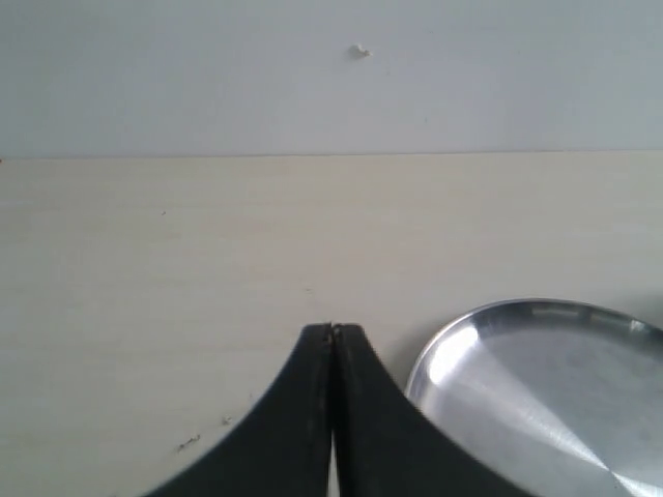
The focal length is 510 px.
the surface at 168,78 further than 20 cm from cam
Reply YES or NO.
YES
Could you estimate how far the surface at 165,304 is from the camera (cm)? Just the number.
40.0
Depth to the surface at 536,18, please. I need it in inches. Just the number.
21.2
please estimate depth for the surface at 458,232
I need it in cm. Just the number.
50.0
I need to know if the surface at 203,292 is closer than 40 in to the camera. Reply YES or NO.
YES
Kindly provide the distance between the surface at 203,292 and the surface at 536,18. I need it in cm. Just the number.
43.7
